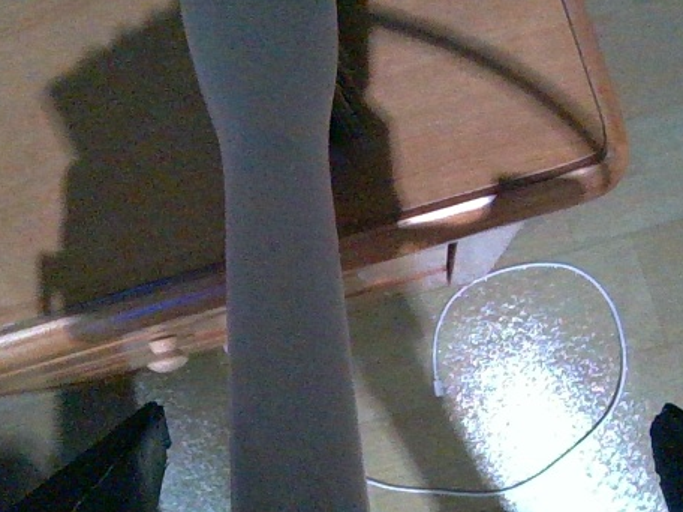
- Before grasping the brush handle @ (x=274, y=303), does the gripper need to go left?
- Yep.
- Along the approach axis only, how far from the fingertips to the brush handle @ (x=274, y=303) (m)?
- Roughly 0.017m.
